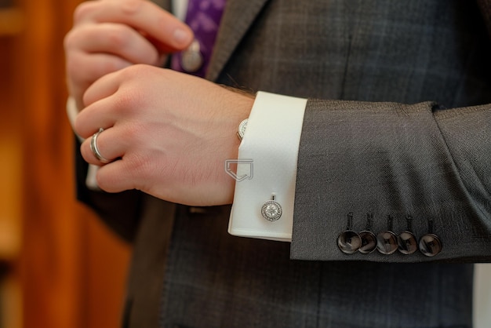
how long is the silver ring on finger at x=96, y=148
In metres, please.
0.021 metres.
